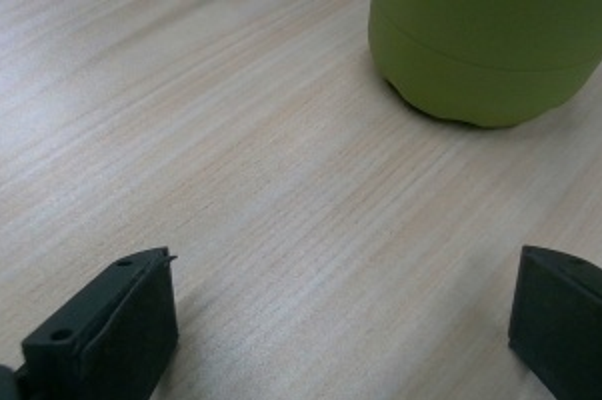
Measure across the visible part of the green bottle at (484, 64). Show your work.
Actual size ≈ 6.0 cm
Edges: (377, 64), (597, 64)
Apparent size = 597 - 377 = 220 px
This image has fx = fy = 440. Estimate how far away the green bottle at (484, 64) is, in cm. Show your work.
Depth = focal length * actual size / apparent size = 440 * 6.0 / 220 = 12.0 cm
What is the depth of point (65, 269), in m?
0.111
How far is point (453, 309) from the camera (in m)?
0.107
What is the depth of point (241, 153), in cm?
13.1
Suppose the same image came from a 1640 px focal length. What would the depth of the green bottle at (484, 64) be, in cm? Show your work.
Depth = focal length * actual size / apparent size = 1640 * 6.0 / 220 = 44.7 cm
